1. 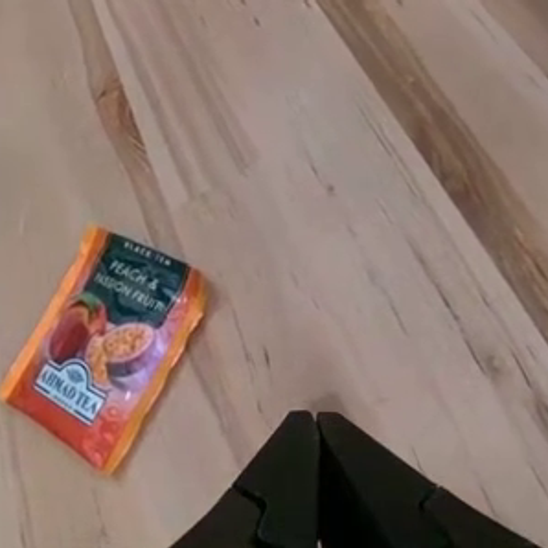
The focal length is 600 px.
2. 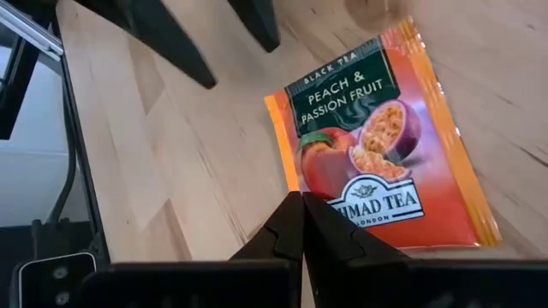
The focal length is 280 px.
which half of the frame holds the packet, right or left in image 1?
left
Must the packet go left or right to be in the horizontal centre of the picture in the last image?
left
